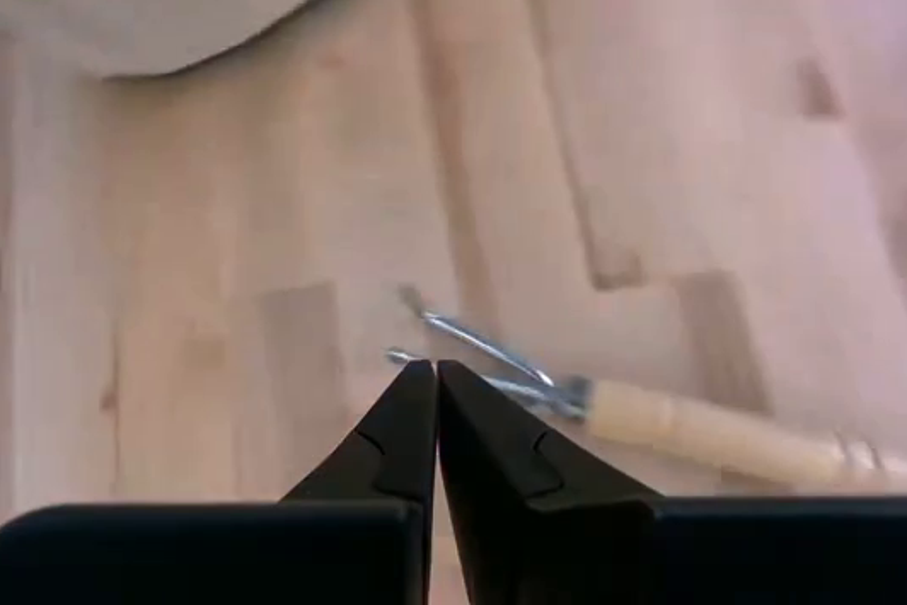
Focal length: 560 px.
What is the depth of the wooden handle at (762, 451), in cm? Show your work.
True size ≈ 1.6 cm
Opposite edges: (756, 476), (770, 421)
Apparent size = √((770 − 756)² + (476 − 421)²) = 57 px
Depth = focal length × true size ÷ apparent size = 560 × 1.6 ÷ 57 = 15.7 cm
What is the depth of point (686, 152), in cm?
18.5
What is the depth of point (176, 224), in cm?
21.5
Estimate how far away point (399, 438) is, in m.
0.072
